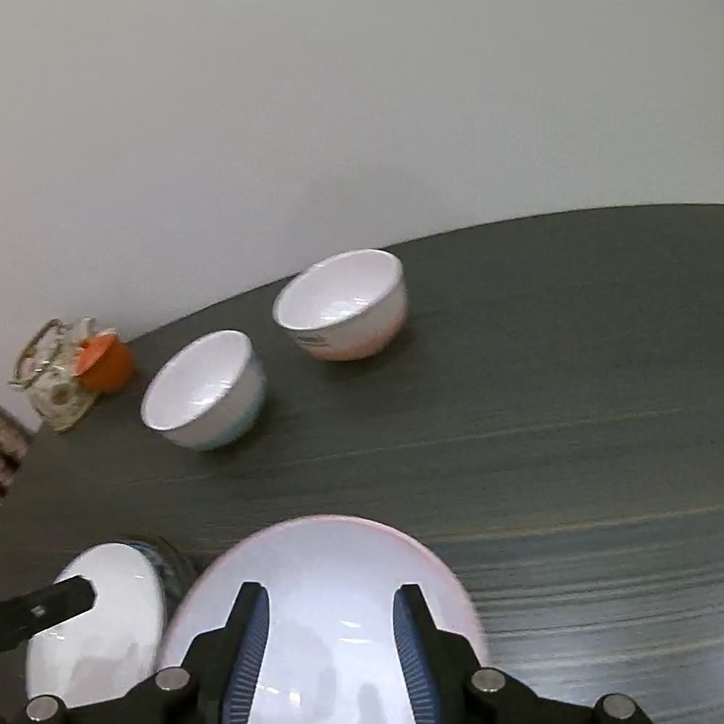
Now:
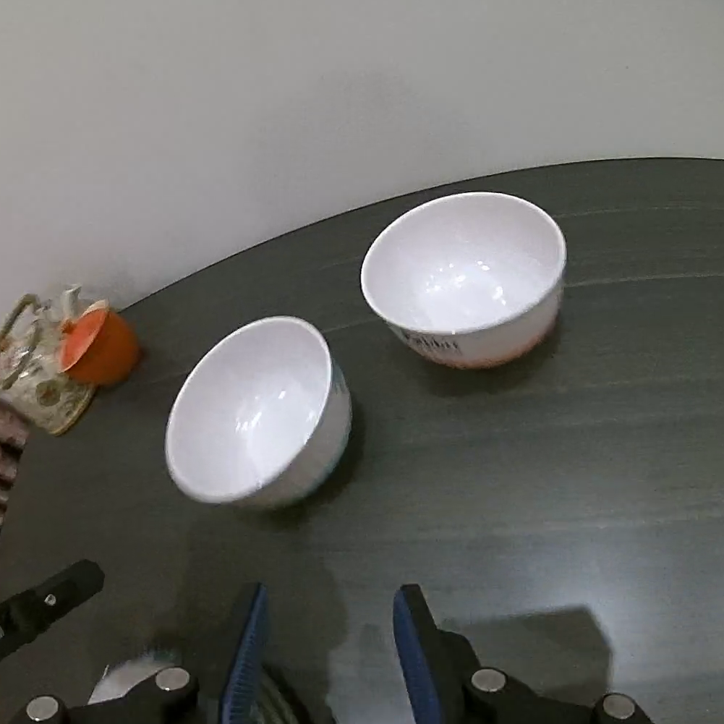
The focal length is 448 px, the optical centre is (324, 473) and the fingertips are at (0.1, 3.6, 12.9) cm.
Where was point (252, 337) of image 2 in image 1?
[205, 344]
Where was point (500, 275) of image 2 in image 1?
[360, 290]
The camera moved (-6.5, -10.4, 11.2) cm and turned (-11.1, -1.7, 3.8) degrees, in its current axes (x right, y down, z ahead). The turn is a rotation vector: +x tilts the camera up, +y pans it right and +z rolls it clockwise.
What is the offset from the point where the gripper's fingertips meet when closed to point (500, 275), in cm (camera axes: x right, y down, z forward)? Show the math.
Match in image 1: (360, 290)
Lens distortion: too large to triangulate
Depth by eye ≈ 22.9 cm
Right of the camera ≈ 10.3 cm
Down from the camera ≈ -11.6 cm
Offset = (right, down, depth) − fingertips = (10.3, -11.6, 22.9) − (0.1, 3.6, 12.9) = (10.2, -15.2, 10.0) cm
Between the fingers? no
